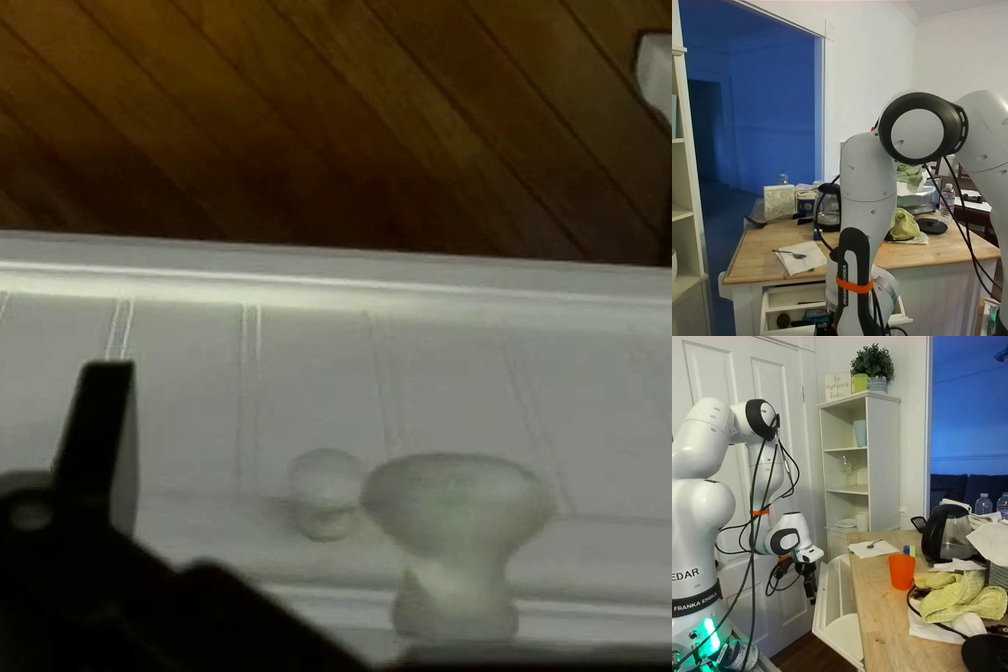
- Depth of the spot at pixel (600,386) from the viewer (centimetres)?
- From the viewpoint of this photo, the spot at pixel (600,386) is 48.6 cm away.
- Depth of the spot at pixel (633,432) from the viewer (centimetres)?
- From the viewpoint of this photo, the spot at pixel (633,432) is 45.9 cm away.
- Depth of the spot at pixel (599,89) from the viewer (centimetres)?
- From the viewpoint of this photo, the spot at pixel (599,89) is 102.6 cm away.
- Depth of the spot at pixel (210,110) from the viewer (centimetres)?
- From the viewpoint of this photo, the spot at pixel (210,110) is 100.1 cm away.
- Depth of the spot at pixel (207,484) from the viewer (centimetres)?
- From the viewpoint of this photo, the spot at pixel (207,484) is 40.2 cm away.
